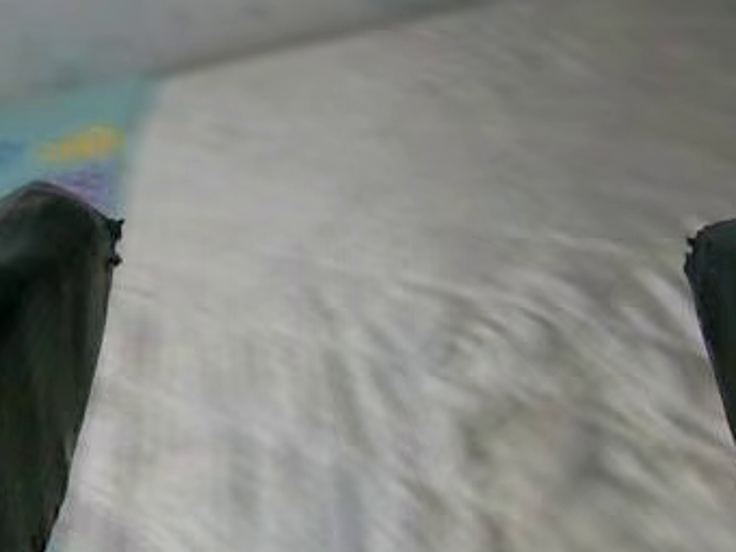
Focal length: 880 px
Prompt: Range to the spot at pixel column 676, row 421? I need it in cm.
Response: 54 cm

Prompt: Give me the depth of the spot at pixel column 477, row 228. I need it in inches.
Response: 30 in

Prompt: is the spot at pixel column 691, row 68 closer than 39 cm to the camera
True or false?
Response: false

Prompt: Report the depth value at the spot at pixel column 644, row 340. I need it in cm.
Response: 60 cm

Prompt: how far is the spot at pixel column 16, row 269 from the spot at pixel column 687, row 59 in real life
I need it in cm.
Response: 102 cm

